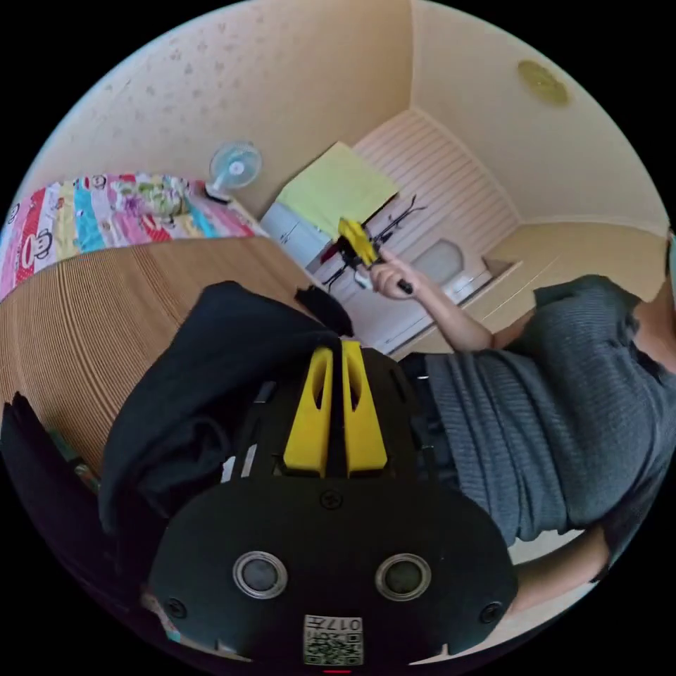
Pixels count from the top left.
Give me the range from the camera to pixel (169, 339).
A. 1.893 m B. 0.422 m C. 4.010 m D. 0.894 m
B
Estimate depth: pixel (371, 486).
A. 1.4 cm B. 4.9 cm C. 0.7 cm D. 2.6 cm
B
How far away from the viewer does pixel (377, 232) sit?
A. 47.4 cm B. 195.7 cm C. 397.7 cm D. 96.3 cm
B
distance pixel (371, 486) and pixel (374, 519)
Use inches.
0.4 in.
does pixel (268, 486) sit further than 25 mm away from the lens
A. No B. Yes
B
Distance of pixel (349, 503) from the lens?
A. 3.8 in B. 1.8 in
B
